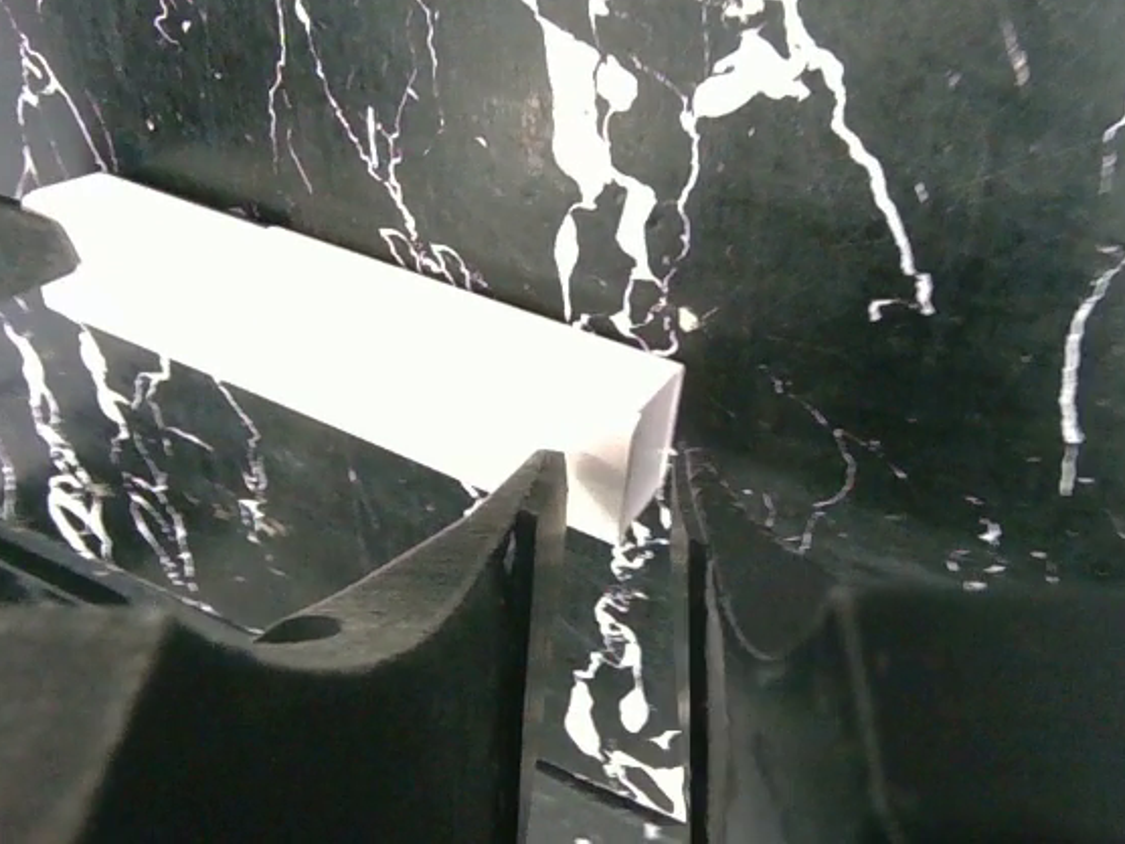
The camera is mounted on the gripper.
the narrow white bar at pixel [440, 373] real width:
3.5 centimeters
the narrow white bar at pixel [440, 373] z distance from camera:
16.1 centimeters
